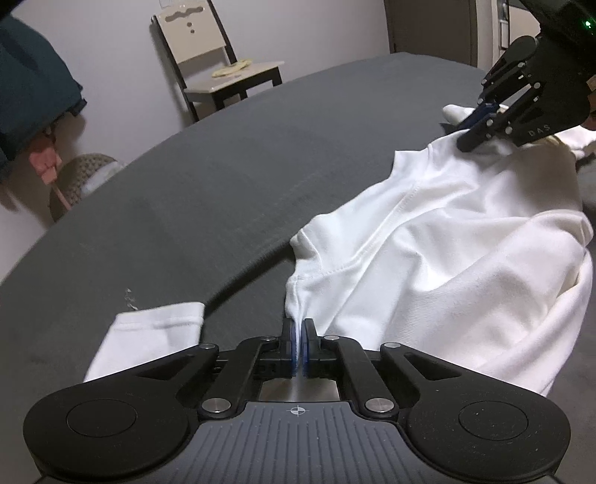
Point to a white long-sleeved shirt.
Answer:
[440,238]

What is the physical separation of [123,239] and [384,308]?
325 mm

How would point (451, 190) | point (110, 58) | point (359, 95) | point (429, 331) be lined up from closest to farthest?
1. point (429, 331)
2. point (451, 190)
3. point (359, 95)
4. point (110, 58)

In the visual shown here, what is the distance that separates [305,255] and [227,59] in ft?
5.716

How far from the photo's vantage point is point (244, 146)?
15.85 inches

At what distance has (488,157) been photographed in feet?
0.797

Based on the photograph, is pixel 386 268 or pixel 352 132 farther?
pixel 352 132

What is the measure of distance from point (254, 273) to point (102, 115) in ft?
5.232

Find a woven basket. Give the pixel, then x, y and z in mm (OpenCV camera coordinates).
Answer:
[80,178], at (-1210, -442, 1146)

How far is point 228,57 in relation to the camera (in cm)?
135.3

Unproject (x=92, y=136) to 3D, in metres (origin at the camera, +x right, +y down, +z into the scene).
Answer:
(-1.160, -0.683, 1.136)

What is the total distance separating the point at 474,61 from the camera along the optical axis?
1.530 metres

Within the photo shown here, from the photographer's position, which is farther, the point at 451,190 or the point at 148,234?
the point at 148,234

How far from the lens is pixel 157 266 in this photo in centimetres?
26.9

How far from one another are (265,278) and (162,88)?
164.7 centimetres

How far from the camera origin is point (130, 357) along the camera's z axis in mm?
195

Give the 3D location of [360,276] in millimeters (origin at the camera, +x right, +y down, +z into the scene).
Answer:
(40, 12, 189)

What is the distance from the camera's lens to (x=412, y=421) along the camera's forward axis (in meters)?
0.055

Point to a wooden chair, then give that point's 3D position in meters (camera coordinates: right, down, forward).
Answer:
[193, 38], at (-0.607, -1.252, 1.143)

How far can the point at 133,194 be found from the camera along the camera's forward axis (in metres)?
0.385
